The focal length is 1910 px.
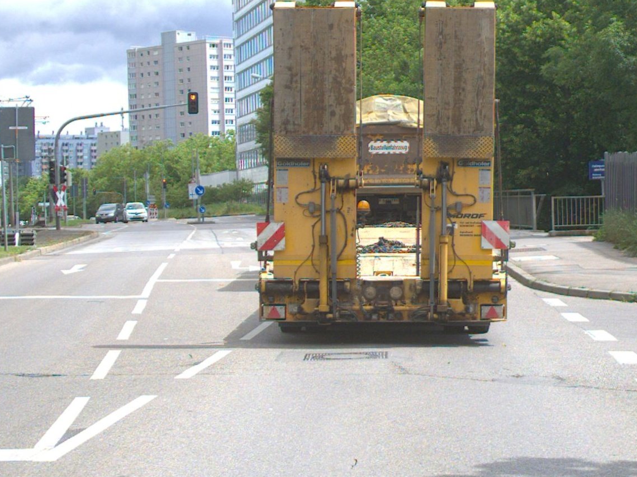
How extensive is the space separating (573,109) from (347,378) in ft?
147

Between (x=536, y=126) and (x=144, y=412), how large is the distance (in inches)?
1838

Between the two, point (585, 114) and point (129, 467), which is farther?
point (585, 114)

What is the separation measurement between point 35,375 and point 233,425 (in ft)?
13.0

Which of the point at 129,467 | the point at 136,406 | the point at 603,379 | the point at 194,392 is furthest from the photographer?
the point at 603,379

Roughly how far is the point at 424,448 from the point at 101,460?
1991 millimetres

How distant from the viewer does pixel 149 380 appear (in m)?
15.8

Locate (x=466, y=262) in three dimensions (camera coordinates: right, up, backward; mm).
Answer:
(1463, -237, -18864)

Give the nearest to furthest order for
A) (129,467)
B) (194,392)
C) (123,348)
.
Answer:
(129,467) < (194,392) < (123,348)

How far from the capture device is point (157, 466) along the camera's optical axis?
34.9ft

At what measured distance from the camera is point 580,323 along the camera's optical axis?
22.9m

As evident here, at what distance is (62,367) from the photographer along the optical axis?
1675cm

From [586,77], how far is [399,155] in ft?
82.9

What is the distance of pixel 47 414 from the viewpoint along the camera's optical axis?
1319 cm

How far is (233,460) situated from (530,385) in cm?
509

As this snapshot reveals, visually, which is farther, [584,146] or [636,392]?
[584,146]

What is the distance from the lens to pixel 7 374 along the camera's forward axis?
16345mm

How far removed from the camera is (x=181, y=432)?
480 inches

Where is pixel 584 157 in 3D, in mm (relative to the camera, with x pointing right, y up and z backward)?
(8529, 2575, -61109)

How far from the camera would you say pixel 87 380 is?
51.6ft

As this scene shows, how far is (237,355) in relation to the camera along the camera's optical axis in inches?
723

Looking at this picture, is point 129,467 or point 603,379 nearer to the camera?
point 129,467

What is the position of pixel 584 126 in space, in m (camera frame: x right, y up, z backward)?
(8.25, 3.47, -59.16)
